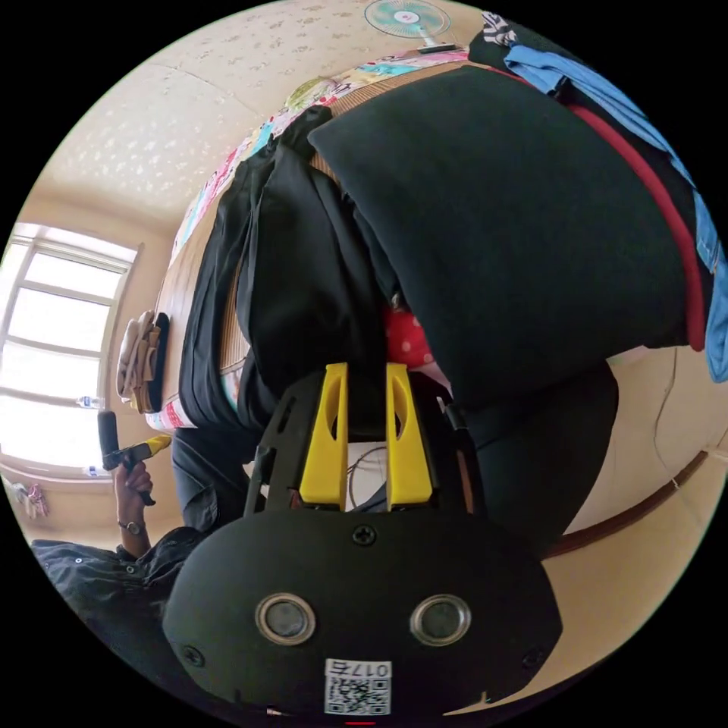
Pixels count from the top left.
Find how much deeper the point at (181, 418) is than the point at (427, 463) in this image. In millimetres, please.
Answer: 407
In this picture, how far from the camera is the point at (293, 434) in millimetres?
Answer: 78
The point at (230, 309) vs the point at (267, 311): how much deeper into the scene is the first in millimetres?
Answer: 153
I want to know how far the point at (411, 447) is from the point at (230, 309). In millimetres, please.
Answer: 418
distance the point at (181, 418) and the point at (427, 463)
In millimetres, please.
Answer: 696
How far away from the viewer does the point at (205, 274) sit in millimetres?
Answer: 433
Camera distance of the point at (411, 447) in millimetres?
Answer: 73
